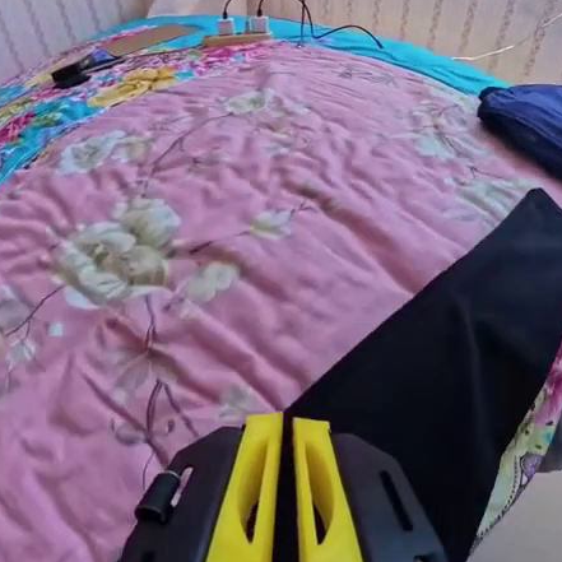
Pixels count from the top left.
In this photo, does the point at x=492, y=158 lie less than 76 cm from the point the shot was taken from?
Yes
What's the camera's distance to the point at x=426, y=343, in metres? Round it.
0.29 m
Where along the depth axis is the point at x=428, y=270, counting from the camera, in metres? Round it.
0.35 m
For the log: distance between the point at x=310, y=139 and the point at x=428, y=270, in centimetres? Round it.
29 cm
